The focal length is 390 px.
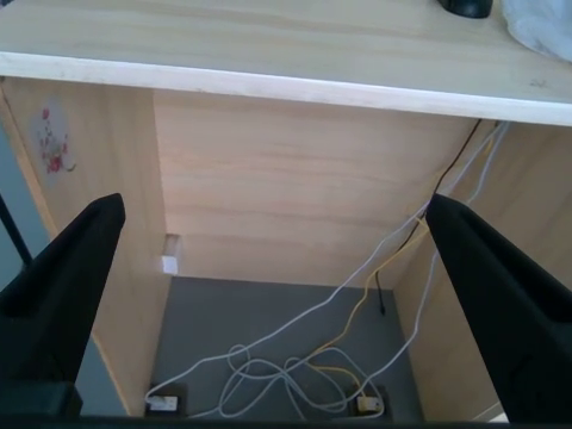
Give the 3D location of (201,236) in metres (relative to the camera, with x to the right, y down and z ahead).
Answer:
(-0.219, 0.059, 0.996)

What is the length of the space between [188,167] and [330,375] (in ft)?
2.154

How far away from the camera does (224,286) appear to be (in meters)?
1.147

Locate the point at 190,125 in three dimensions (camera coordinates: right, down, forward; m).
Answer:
(-0.188, -0.172, 0.751)

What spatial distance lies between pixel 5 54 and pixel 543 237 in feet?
2.562

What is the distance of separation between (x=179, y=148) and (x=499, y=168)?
2.065ft

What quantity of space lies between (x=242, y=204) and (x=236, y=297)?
1.109 ft

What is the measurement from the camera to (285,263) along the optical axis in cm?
112.2

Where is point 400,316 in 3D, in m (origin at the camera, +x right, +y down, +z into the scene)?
(0.331, 0.298, 1.170)

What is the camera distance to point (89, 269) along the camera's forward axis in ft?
0.320

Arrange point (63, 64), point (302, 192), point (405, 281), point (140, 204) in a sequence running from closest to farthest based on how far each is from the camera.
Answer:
point (63, 64) < point (140, 204) < point (302, 192) < point (405, 281)

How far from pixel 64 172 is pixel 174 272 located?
0.654m

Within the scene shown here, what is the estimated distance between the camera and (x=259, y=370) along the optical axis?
1020 mm

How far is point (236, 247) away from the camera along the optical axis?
1045mm

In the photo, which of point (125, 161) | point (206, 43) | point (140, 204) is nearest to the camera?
point (206, 43)

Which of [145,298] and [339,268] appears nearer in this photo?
[145,298]

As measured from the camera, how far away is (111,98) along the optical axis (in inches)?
19.15

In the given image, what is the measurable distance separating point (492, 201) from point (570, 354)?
0.816m

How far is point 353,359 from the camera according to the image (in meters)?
1.081

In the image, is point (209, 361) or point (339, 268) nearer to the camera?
point (209, 361)

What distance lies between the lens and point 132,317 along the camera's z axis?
731 mm

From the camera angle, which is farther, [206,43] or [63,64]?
[206,43]

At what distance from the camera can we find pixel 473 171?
867 mm
